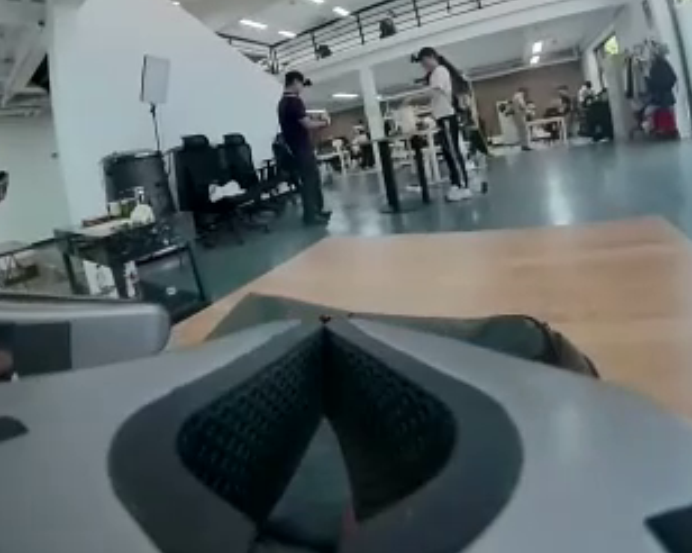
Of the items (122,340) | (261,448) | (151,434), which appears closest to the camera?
(151,434)

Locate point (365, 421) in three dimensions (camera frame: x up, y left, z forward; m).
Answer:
(-0.044, -0.006, 0.105)

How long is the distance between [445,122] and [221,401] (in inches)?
128.47

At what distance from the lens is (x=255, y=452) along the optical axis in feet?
0.302

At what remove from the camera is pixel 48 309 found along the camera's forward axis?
10.5cm

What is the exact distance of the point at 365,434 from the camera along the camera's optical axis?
0.350ft

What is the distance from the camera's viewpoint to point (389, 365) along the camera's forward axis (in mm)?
90

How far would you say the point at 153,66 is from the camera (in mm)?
2159

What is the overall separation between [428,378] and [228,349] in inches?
2.02

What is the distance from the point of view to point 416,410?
0.083m

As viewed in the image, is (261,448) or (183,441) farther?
(261,448)

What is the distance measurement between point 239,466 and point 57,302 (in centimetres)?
9.3

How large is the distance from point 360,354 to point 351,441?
0.035 m

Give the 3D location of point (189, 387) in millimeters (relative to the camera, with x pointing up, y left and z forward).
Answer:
(-26, 34, 75)

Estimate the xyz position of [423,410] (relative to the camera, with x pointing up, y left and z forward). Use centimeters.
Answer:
(-3.2, -1.8, 8.1)

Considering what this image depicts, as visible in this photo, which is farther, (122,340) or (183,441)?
(122,340)

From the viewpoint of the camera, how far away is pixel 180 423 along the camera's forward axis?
0.065 metres

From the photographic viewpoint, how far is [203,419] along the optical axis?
72mm

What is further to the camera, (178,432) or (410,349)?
(410,349)

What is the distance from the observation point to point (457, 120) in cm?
281.9

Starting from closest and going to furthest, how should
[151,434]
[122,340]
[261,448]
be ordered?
[151,434]
[261,448]
[122,340]

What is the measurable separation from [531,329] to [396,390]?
347 mm

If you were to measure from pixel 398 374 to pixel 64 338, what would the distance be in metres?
0.121
